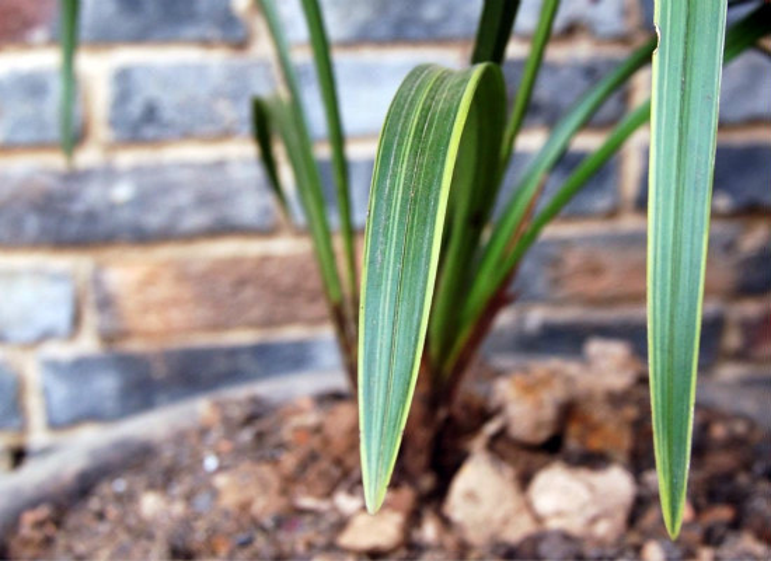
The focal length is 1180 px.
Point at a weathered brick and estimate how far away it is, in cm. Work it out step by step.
Location: (167, 375)
Edge pixels: (44, 391), (335, 349)
Span in pixels = √((335 − 44)² + (391 − 349)²) = 294 px
Real span ≈ 22.2 cm
Depth = focal length × real span / span in pixels = 1180 × 22.2 / 294 = 89.1 cm
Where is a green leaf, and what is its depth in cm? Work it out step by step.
Location: (414, 240)
Edge pixels: (367, 505), (447, 72)
Span in pixels = √((447 − 367)² + (505 − 72)²) = 440 px
Real span ≈ 17.2 cm
Depth = focal length × real span / span in pixels = 1180 × 17.2 / 440 = 46.1 cm
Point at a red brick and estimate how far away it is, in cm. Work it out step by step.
Location: (206, 295)
Edge pixels: (97, 300), (318, 289)
Span in pixels = √((318 − 97)² + (300 − 289)²) = 221 px
Real span ≈ 16.3 cm
Depth = focal length × real span / span in pixels = 1180 × 16.3 / 221 = 87.0 cm
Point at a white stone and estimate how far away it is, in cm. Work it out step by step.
Location: (583, 501)
Edge pixels: (527, 492), (631, 507)
Span in pixels = √((631 − 527)² + (507 − 492)²) = 105 px
Real span ≈ 5.5 cm
Depth = focal length × real span / span in pixels = 1180 × 5.5 / 105 = 61.8 cm
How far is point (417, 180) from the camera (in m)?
0.464
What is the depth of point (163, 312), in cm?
87.0
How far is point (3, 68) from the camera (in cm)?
82.2
